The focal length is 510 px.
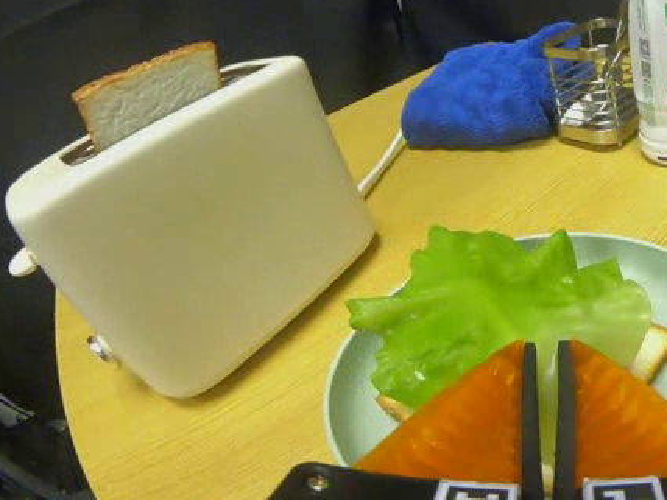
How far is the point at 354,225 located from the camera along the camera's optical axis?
1.173 ft

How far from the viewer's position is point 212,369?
1.030ft

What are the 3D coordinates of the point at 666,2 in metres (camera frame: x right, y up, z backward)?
(0.213, 0.190, -0.248)

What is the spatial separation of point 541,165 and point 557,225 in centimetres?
9.5

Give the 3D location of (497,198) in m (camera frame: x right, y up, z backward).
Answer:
(0.130, 0.046, -0.387)

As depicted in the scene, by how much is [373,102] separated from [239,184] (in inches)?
17.22

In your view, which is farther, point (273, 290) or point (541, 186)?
point (541, 186)

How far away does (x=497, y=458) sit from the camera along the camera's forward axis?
9.1 centimetres

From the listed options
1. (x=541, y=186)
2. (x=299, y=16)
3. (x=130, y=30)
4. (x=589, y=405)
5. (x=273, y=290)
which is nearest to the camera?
(x=589, y=405)

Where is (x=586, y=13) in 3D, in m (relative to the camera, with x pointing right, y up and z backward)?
(0.342, 0.388, -0.585)

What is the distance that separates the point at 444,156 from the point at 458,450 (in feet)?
1.367

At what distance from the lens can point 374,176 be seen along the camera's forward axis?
473 mm

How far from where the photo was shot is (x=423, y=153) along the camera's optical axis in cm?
49.7

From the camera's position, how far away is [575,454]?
88 mm

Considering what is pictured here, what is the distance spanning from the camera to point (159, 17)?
2.863 feet

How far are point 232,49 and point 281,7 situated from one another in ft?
0.461

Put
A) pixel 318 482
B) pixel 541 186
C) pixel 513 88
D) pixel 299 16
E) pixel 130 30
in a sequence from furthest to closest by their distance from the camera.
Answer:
pixel 299 16 > pixel 130 30 > pixel 513 88 > pixel 541 186 > pixel 318 482

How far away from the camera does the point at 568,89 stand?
0.383 meters

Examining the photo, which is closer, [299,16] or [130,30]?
[130,30]

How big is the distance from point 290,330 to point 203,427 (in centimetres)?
10.3

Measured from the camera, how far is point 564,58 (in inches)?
14.15

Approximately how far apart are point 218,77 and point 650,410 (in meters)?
0.313

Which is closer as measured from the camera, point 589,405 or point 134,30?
point 589,405
